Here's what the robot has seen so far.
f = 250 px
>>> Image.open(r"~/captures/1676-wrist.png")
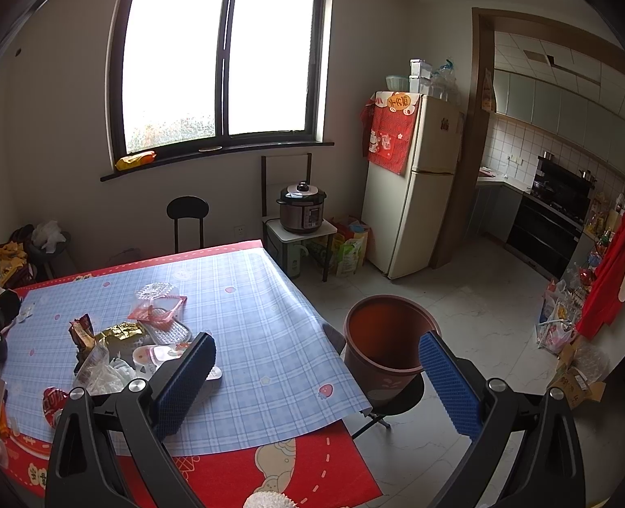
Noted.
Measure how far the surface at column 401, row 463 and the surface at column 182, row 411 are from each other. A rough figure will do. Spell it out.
one hundred eighteen centimetres
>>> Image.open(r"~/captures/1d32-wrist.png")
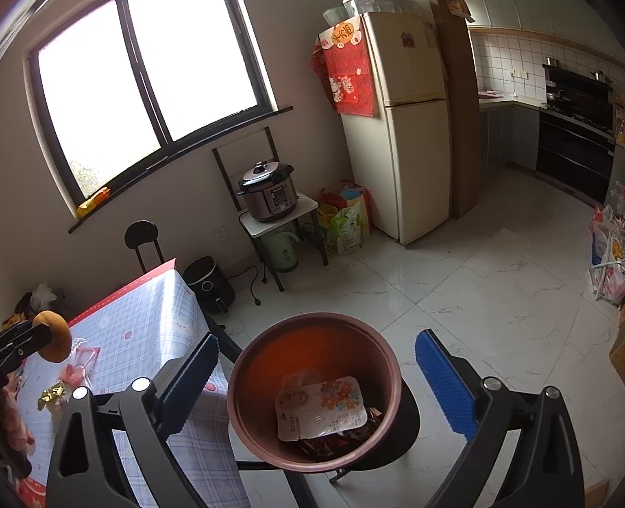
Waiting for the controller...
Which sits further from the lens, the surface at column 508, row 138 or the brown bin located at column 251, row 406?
the surface at column 508, row 138
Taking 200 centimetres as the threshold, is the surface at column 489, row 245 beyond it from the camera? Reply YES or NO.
NO
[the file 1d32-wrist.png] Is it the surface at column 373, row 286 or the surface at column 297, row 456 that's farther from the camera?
the surface at column 373, row 286
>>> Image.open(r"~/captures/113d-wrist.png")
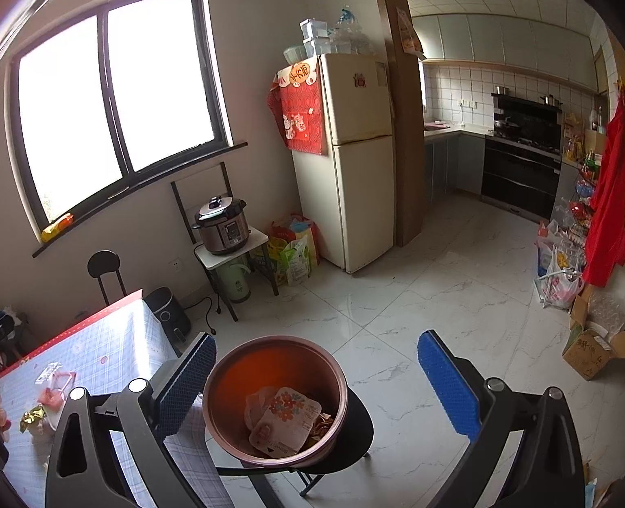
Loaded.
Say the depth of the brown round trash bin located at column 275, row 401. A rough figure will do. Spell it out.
forty-seven centimetres
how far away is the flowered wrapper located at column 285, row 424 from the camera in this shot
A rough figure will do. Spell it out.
forty-three centimetres
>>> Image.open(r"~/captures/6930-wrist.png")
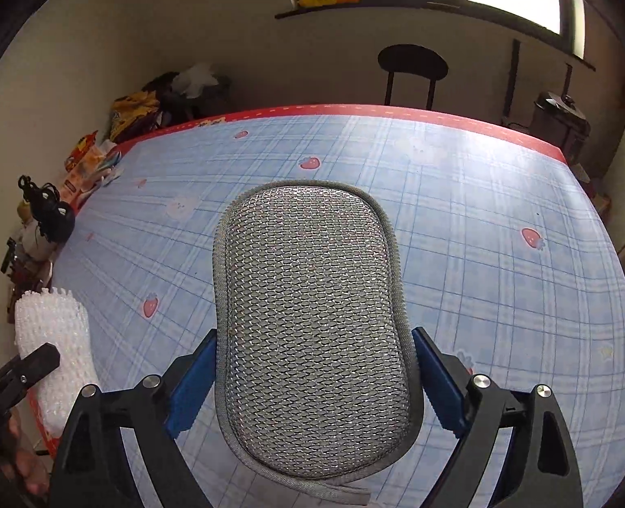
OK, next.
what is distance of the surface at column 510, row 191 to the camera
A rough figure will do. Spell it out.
twenty-one centimetres
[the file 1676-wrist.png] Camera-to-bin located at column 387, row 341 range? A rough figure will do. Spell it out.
seventy-two centimetres
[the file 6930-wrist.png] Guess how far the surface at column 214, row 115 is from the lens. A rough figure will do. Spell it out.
one hundred eleven centimetres
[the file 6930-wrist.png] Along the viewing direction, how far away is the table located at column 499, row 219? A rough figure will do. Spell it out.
twenty centimetres
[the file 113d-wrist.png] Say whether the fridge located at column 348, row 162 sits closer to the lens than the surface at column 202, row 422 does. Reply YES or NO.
NO
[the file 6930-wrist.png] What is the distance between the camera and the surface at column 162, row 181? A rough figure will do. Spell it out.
thirty-seven centimetres
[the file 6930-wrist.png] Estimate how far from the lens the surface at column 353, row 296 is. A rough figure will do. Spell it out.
ten centimetres
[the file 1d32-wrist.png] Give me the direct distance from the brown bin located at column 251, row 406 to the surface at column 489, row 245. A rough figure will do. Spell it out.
one hundred fifty-nine centimetres
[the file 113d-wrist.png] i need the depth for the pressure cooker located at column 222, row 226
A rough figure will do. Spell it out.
one hundred nineteen centimetres
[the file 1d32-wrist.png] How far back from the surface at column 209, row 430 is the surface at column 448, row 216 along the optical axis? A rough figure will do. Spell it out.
one hundred twenty-nine centimetres
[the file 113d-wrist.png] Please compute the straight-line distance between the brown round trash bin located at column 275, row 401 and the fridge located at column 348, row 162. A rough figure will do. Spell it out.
one hundred sixteen centimetres
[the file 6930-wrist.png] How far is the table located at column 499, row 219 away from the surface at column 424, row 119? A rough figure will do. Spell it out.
twenty centimetres
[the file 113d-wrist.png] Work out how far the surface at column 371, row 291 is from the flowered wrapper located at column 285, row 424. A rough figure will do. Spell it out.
one hundred seventeen centimetres
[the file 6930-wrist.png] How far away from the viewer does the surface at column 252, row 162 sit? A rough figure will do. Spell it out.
thirty-two centimetres
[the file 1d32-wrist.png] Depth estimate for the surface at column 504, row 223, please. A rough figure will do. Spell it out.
one hundred forty-one centimetres
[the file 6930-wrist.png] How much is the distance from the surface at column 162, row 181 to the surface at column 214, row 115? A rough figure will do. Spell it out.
one hundred centimetres
